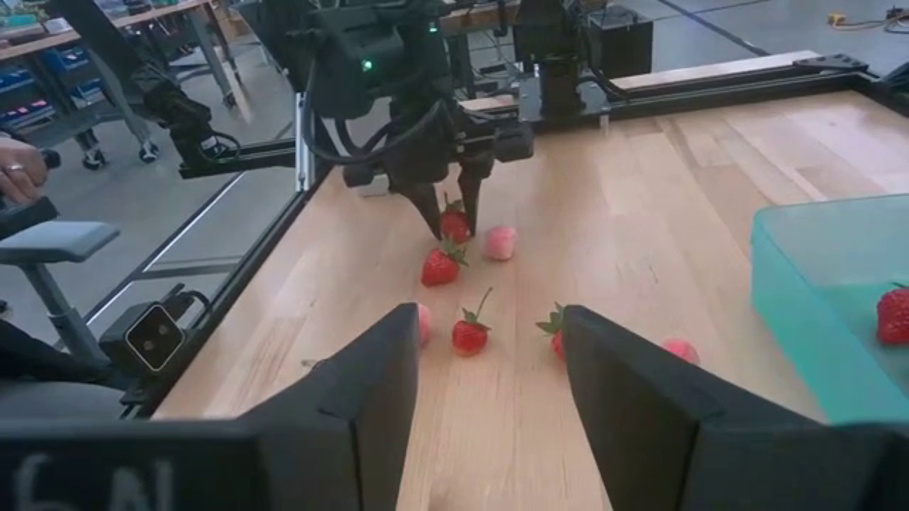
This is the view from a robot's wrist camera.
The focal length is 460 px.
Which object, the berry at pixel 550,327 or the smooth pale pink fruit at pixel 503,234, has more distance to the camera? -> the smooth pale pink fruit
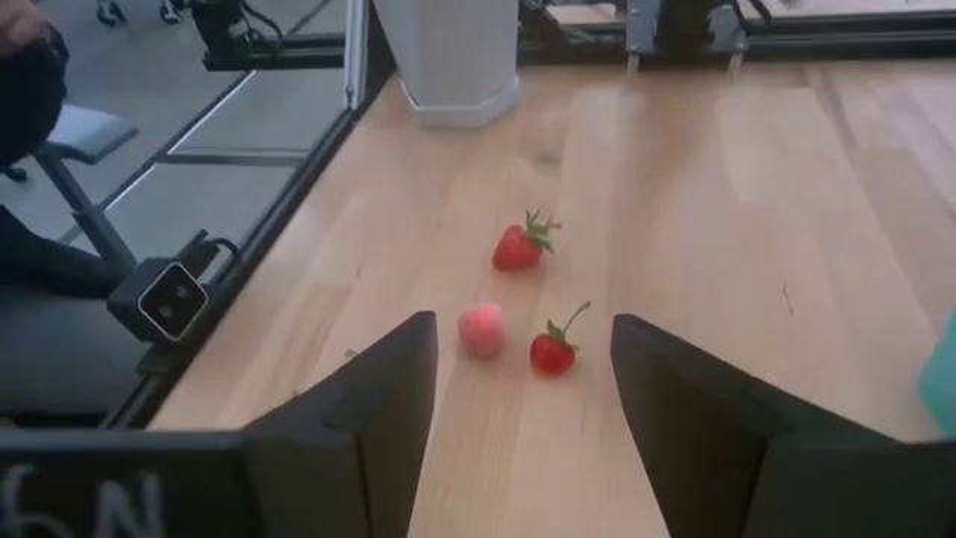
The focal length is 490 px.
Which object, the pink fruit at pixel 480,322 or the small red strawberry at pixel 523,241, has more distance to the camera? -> the small red strawberry
